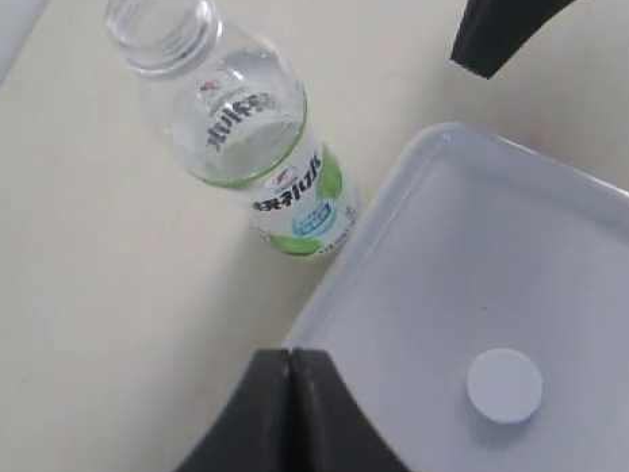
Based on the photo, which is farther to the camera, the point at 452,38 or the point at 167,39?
the point at 452,38

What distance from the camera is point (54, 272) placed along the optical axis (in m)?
0.464

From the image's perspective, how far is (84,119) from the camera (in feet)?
1.627

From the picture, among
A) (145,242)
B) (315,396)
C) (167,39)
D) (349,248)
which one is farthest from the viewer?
(145,242)

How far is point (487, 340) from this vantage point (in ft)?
1.271

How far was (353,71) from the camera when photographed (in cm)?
45.5

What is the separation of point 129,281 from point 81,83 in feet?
0.552

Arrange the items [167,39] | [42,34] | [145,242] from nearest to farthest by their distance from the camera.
[167,39] → [145,242] → [42,34]

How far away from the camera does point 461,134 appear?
41.8 cm

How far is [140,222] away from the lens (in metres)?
0.460

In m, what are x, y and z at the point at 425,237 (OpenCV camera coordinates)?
(0.068, 0.001, 0.412)

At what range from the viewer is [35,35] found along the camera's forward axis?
0.530 metres

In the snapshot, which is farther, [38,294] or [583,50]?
[38,294]

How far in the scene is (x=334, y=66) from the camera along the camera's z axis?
460 mm

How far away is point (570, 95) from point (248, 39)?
0.242 m

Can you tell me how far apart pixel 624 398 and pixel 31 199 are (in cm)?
40.8

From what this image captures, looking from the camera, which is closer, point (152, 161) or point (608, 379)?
point (608, 379)

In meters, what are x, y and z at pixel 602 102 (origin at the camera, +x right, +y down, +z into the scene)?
(0.174, -0.081, 0.411)

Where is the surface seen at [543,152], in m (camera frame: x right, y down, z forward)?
(0.138, -0.051, 0.411)

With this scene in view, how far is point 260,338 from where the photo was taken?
417 mm

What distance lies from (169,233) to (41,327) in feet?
0.360

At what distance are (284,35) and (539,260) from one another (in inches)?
9.19

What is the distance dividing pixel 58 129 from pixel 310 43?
0.659ft
